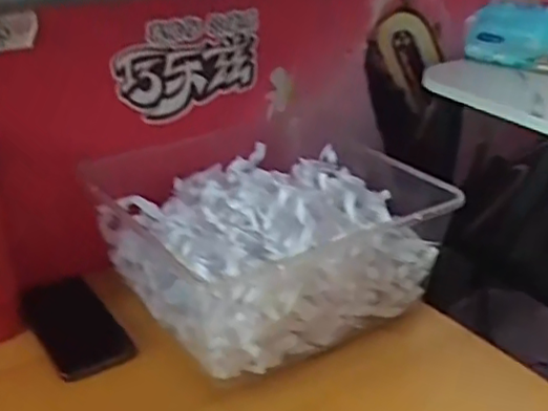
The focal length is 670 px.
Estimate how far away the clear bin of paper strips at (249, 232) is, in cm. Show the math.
Edge pixels: (115, 270), (462, 190)
True size ≈ 37.7 cm
Size in pixels = √((462 - 115)² + (270 - 190)²) = 356 px
Depth = focal length · true size / size in pixels = 670 · 37.7 / 356 = 71.0 cm
